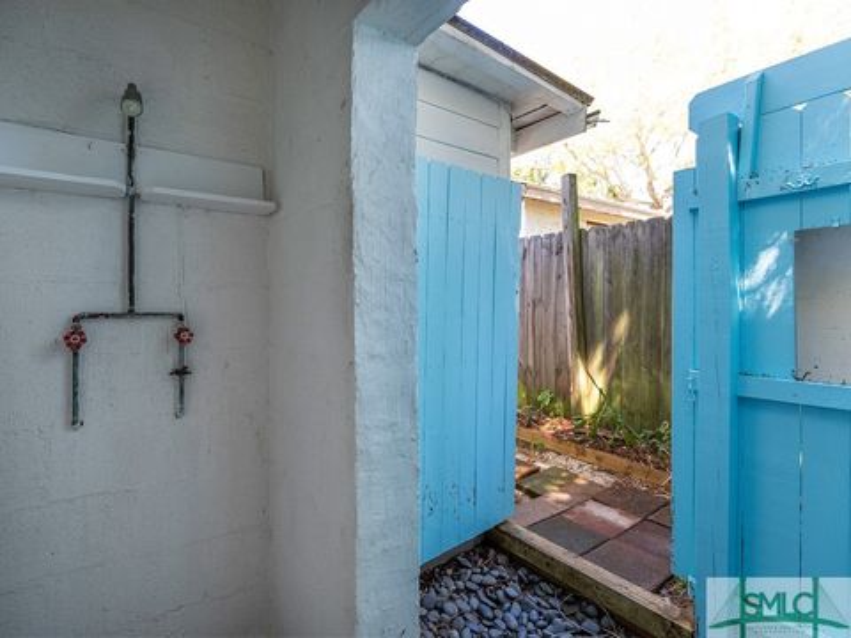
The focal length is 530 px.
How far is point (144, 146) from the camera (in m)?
1.72
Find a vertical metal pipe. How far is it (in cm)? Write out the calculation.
Location: (132, 217)
Edge pixels: (132, 117), (132, 312)
Span in pixels = 312 − 117 = 195 px
True span ≈ 61.5 cm
Depth = focal length × true span ÷ span in pixels = 530 × 61.5 ÷ 195 = 167.2 cm
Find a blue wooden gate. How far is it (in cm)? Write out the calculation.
Location: (467, 351)
Edge pixels: (460, 543), (467, 171)
Span in pixels = √((467 − 460)² + (543 − 171)²) = 372 px
True span ≈ 179.7 cm
Depth = focal length × true span ÷ span in pixels = 530 × 179.7 ÷ 372 = 256.0 cm
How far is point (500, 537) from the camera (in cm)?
275.9
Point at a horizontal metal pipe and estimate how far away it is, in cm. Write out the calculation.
Location: (126, 316)
Edge pixels: (71, 318), (181, 314)
Span in pixels = √((181 − 71)² + (318 − 314)²) = 110 px
True span ≈ 33.8 cm
Depth = focal length × true span ÷ span in pixels = 530 × 33.8 ÷ 110 = 162.9 cm
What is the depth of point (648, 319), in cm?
358.6
